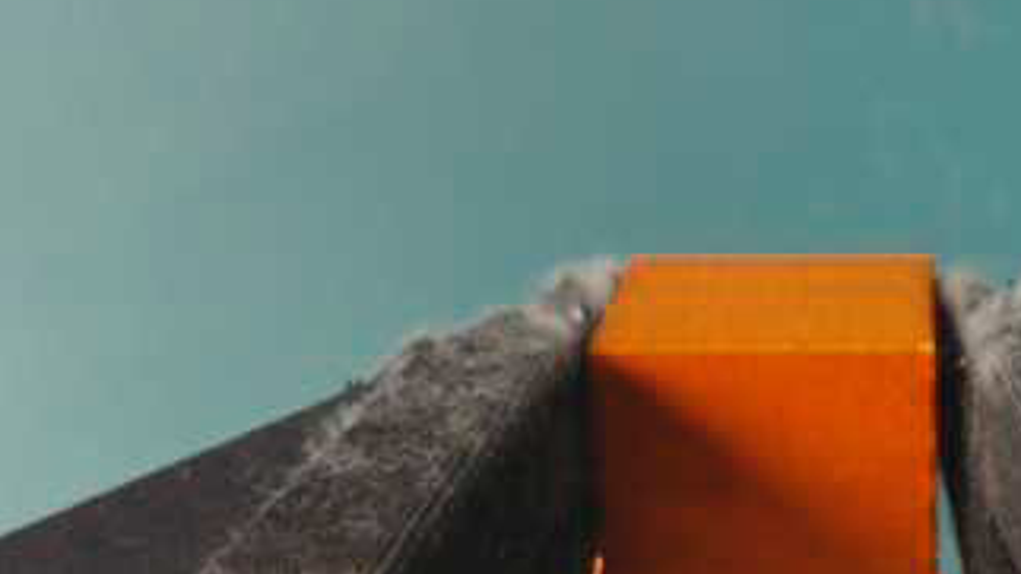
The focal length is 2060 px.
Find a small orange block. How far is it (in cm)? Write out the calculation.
Position in the image: (762, 385)
Endpoints: (597, 456), (933, 456)
Span in pixels = 933 − 597 = 336 px
Physical span ≈ 2.4 cm
Distance = focal length × physical span / span in pixels = 2060 × 2.4 / 336 = 14.7 cm
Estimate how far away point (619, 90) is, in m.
0.336
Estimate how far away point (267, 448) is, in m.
0.109
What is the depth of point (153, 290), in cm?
32.5
